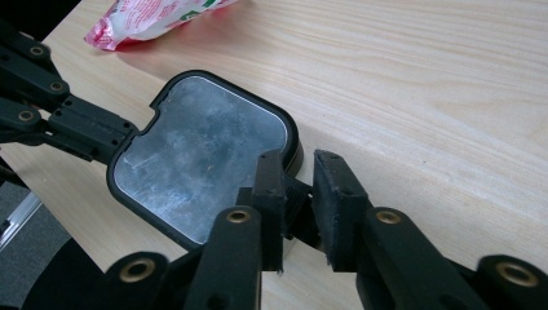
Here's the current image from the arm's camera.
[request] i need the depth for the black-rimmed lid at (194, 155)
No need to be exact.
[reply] Roughly 5 in.
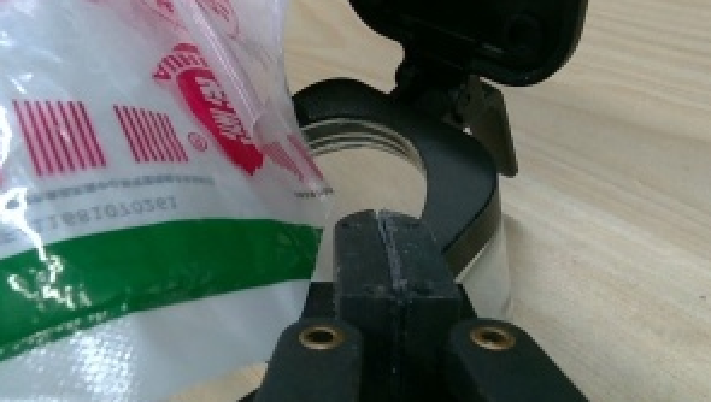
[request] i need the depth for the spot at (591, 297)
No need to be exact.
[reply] Roughly 7 in.
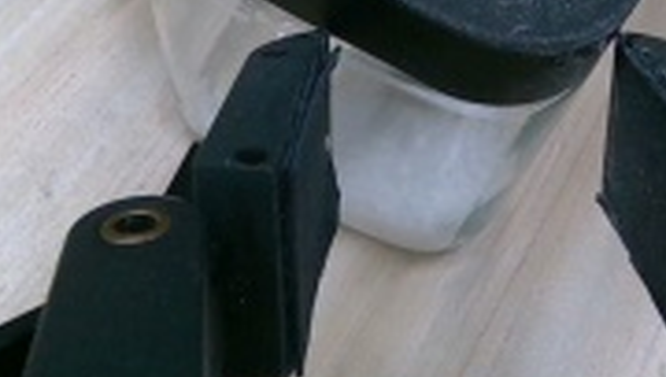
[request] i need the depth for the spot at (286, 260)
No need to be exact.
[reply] Roughly 3 in.
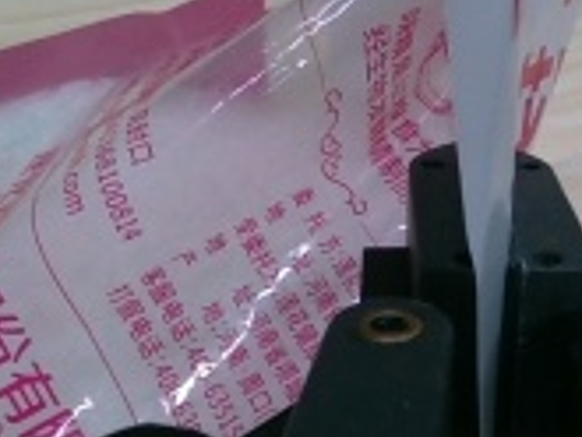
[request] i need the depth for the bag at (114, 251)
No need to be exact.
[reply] Roughly 7 in.
